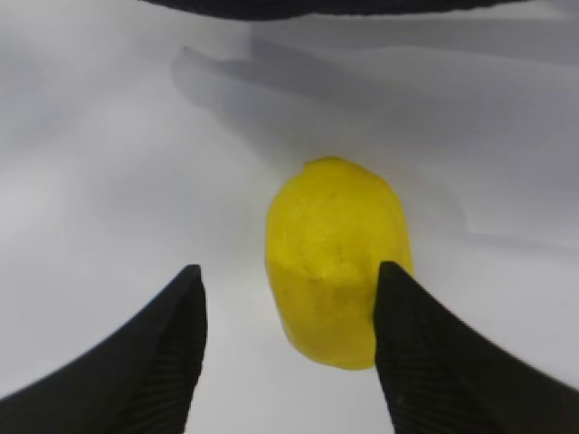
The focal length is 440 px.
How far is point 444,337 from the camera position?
0.269ft

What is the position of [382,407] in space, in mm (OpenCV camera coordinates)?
(36, 83, 179)

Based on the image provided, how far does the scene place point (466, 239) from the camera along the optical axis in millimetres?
169

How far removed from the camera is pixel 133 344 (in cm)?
7.9

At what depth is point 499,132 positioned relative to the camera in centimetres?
16.4

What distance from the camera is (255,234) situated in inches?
6.67

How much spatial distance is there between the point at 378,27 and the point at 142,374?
0.136m

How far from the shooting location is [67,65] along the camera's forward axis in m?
0.160

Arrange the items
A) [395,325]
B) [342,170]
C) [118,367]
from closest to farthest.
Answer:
[118,367] < [395,325] < [342,170]

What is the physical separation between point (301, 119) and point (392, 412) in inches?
3.96

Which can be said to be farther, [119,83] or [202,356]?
[119,83]

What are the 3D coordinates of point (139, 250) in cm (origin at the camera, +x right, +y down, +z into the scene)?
(-5.8, 1.9, 17.0)

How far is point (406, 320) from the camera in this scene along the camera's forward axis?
9.1 centimetres

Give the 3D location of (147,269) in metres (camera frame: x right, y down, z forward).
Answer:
(-0.055, 0.027, 0.172)

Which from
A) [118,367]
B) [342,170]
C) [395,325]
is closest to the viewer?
[118,367]

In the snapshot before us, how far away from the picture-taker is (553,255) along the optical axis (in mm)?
170

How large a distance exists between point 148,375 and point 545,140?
156 millimetres

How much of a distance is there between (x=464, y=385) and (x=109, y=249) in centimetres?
14.1

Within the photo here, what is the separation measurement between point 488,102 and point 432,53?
0.027 m

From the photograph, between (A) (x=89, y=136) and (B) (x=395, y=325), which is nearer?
(B) (x=395, y=325)

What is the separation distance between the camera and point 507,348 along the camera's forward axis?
176mm

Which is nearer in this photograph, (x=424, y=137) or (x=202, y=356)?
(x=202, y=356)

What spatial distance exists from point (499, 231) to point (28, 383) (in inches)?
7.66
